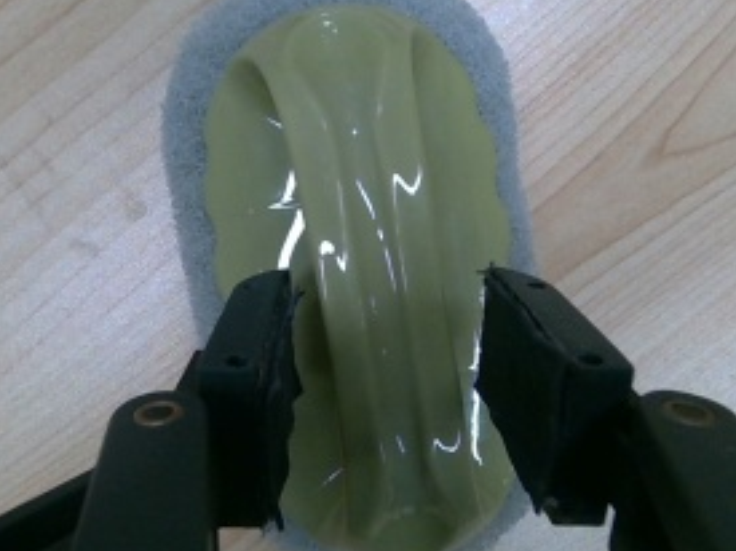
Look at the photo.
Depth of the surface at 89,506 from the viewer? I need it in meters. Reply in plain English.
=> The z-distance from the camera to the surface at 89,506 is 0.054 metres.
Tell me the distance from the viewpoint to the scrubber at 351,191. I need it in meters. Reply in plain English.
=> The distance from the camera to the scrubber at 351,191 is 0.093 metres.
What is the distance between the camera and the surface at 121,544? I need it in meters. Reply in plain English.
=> Looking through the camera, the surface at 121,544 is about 0.050 metres away.
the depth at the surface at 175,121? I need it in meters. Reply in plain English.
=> The distance between the lens and the surface at 175,121 is 0.147 metres.
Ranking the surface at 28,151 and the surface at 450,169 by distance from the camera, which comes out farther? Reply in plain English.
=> Of the surface at 28,151 and the surface at 450,169, the more remote from the camera is the surface at 28,151.
